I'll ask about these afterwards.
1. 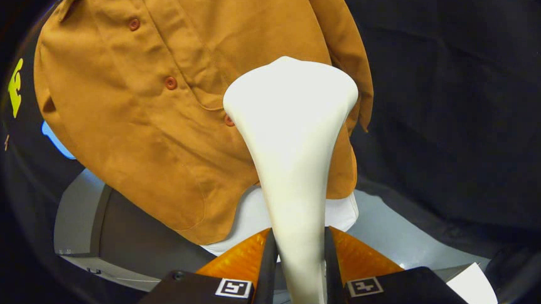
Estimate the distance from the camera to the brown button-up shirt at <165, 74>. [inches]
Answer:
Approximately 7.3 inches
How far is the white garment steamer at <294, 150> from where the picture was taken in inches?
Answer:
Approximately 4.9 inches
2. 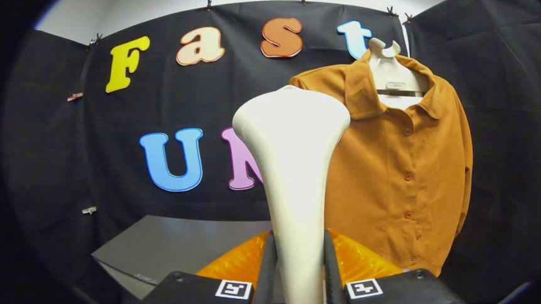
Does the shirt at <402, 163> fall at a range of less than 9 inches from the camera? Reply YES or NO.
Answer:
NO
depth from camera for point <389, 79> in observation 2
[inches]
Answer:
Approximately 13.5 inches
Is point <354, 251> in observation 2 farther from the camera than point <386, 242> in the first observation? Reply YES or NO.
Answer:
NO
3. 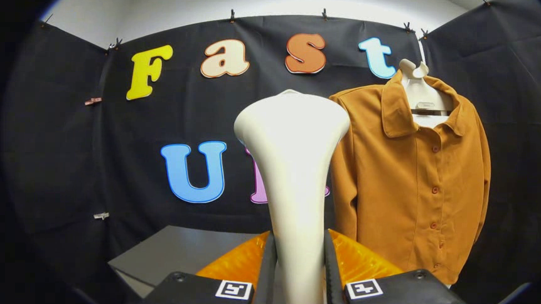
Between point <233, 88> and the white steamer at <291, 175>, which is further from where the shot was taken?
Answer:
Point <233, 88>
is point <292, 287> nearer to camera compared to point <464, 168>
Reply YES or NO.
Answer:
YES
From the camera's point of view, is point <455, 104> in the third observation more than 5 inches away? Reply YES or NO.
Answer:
YES
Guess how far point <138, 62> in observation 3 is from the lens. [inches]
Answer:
Approximately 35.7 inches
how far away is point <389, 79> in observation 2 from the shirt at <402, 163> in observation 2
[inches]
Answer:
Approximately 7.8 inches
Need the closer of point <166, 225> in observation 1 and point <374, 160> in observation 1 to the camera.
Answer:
Point <166, 225> in observation 1
